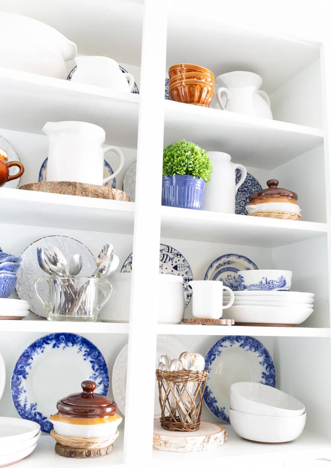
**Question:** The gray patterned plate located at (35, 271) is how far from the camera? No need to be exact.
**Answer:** about 178 centimeters

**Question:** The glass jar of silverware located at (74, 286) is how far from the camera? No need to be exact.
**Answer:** about 159 centimeters

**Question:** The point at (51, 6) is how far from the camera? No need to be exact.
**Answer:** about 172 centimeters

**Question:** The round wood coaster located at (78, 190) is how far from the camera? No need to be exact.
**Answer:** about 160 centimeters

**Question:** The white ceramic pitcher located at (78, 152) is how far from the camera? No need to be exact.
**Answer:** about 164 centimeters

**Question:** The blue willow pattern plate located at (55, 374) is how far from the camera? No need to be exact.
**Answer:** about 176 centimeters

